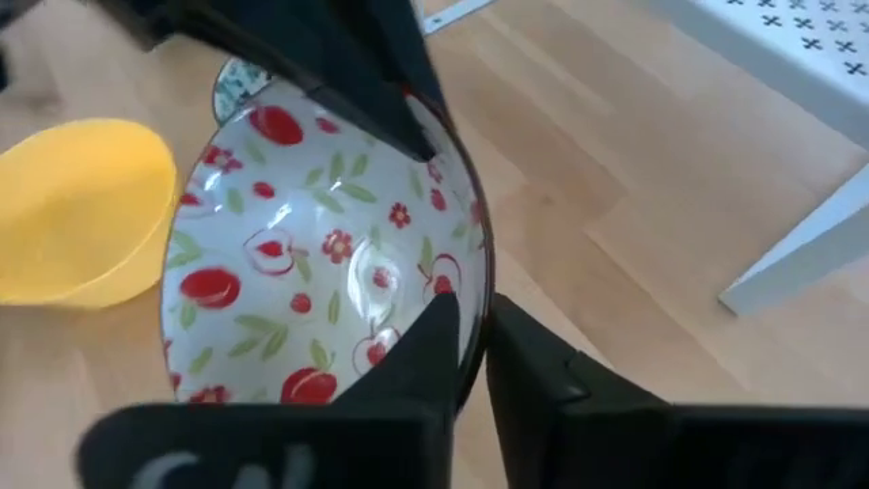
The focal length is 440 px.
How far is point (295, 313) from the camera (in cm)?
16.3
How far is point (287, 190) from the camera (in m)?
0.166
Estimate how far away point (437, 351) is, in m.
0.072
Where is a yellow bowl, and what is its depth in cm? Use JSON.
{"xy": [88, 171], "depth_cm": 30.3}
